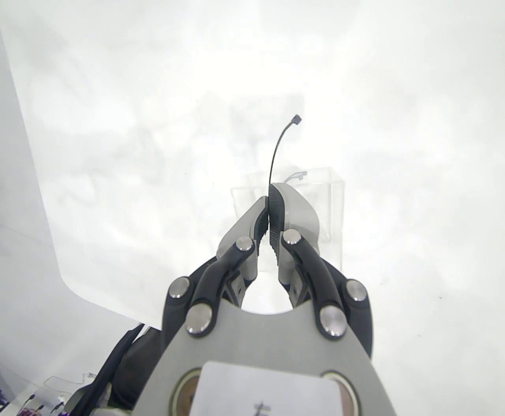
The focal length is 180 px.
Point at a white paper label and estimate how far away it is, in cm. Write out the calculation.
Location: (229, 389)
Opposite edges: (197, 388), (339, 388)
Size in the image = 339 - 197 = 142 px
True size ≈ 3.8 cm
Depth = focal length · true size / size in the image = 180 · 3.8 / 142 = 4.8 cm
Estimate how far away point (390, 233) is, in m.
0.19
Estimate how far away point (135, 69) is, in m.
0.17
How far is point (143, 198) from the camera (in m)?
0.22
